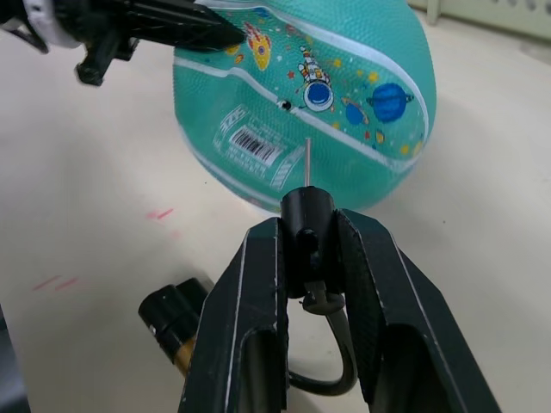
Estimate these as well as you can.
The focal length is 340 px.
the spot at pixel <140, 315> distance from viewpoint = 21.9 centimetres
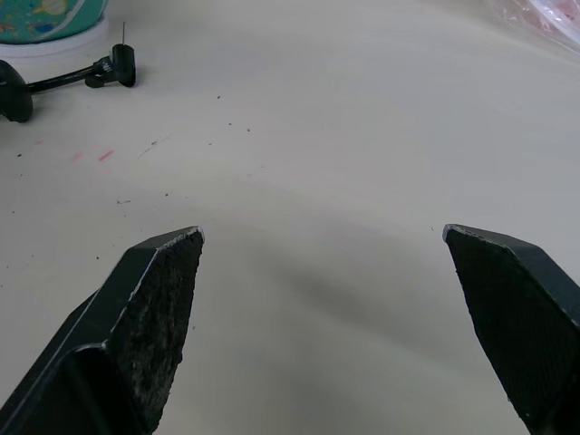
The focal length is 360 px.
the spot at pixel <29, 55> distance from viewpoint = 31.4 centimetres
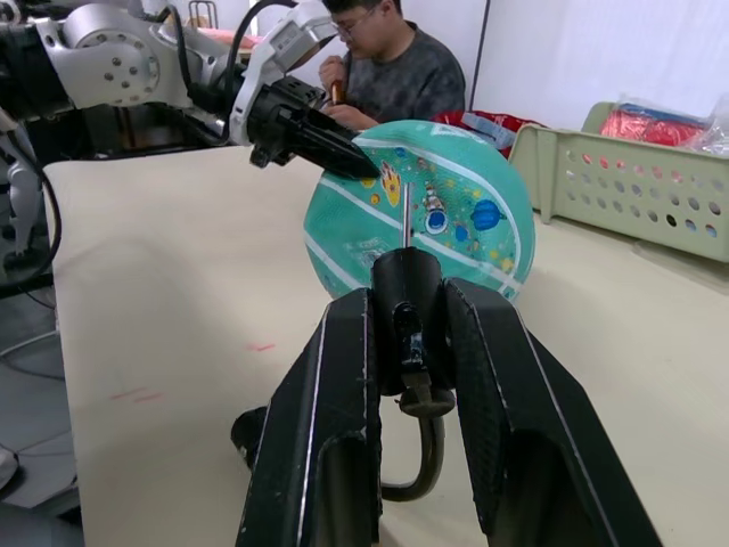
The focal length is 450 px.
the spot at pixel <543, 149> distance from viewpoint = 52.3 centimetres
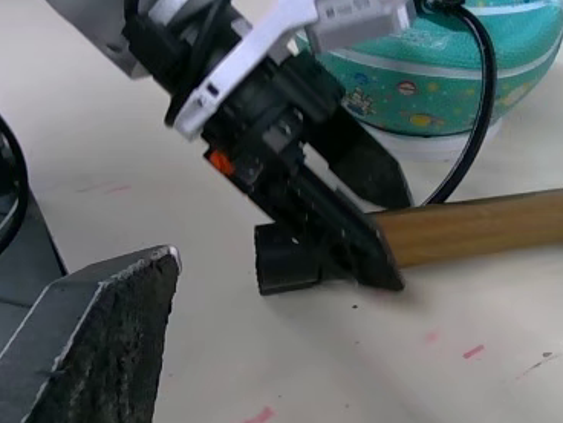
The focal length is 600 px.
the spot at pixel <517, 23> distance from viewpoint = 32.8 centimetres
